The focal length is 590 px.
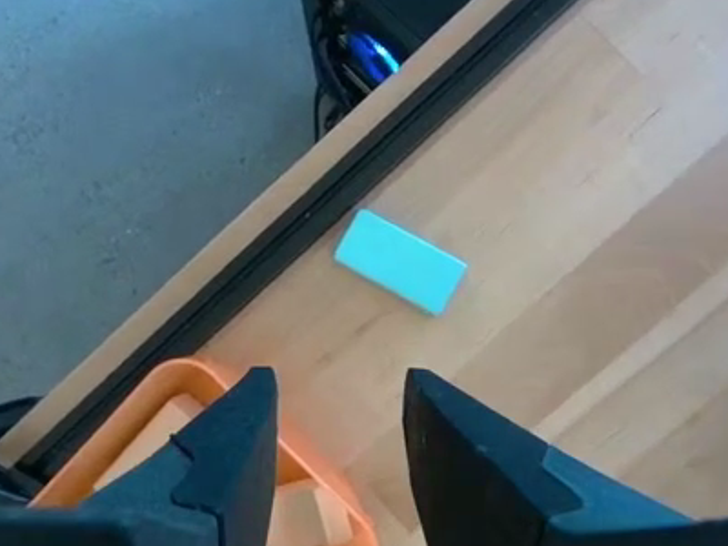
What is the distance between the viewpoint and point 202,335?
0.302 m

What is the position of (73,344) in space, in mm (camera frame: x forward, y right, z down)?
(1069, -560, 138)

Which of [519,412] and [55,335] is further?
[55,335]

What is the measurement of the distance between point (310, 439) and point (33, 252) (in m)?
0.997

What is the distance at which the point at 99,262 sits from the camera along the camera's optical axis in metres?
1.082

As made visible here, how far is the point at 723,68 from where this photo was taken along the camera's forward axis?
32.4 cm

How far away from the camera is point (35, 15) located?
1115mm

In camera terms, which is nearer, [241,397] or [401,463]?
[241,397]

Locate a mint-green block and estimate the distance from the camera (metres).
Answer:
[401,261], 0.303 metres

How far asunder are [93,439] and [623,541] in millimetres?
246

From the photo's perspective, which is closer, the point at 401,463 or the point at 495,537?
the point at 495,537

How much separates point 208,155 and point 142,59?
0.772 ft

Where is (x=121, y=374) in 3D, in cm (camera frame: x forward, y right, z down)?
(29.5, -12.8, 5.3)

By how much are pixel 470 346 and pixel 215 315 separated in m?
0.134

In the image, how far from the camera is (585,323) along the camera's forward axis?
31.6 centimetres

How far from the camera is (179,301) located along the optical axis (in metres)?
0.301

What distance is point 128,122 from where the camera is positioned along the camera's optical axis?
1104 millimetres

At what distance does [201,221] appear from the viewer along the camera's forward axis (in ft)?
3.587
